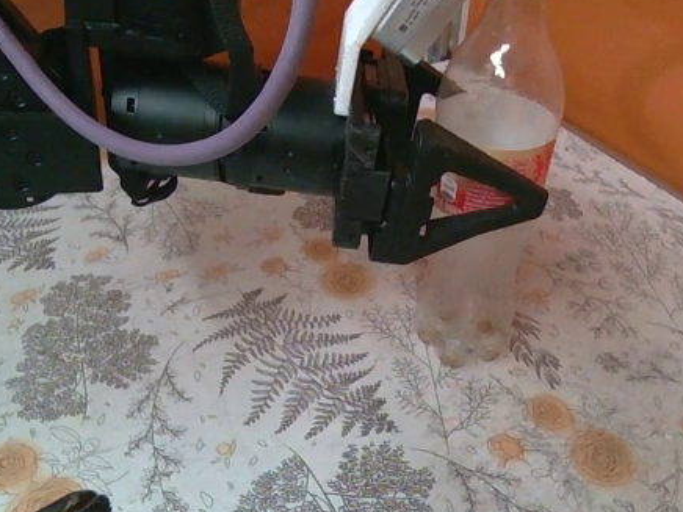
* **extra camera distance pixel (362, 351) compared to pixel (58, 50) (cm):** 14.5
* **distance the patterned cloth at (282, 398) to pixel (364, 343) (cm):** 6.8
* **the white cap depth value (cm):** not visible
